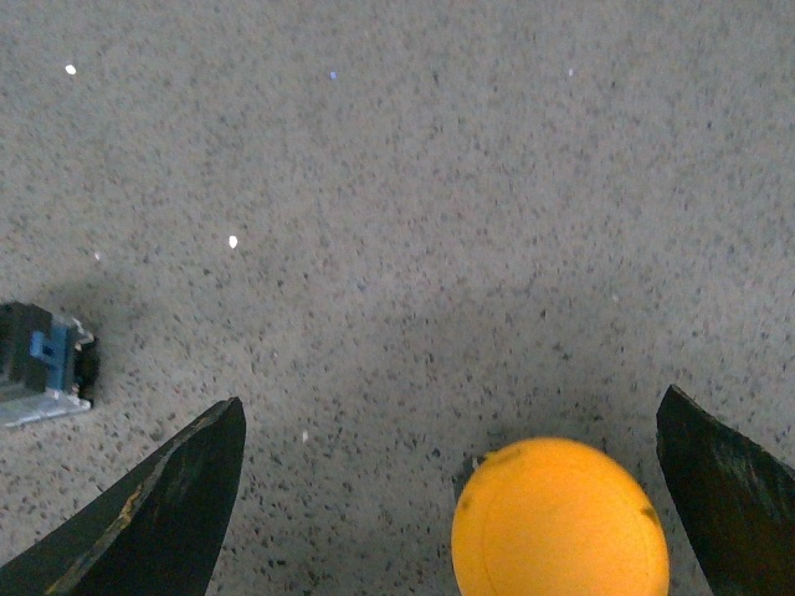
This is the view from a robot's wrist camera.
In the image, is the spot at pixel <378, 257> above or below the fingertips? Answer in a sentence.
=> In the image, the spot at pixel <378, 257> is above the fingertips.
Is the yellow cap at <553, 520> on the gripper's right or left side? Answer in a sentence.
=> With respect to the fingers, the yellow cap at <553, 520> is located on the right.
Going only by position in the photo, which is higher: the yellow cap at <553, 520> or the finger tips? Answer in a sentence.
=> In the photo, the finger tips appear higher than the yellow cap at <553, 520>.
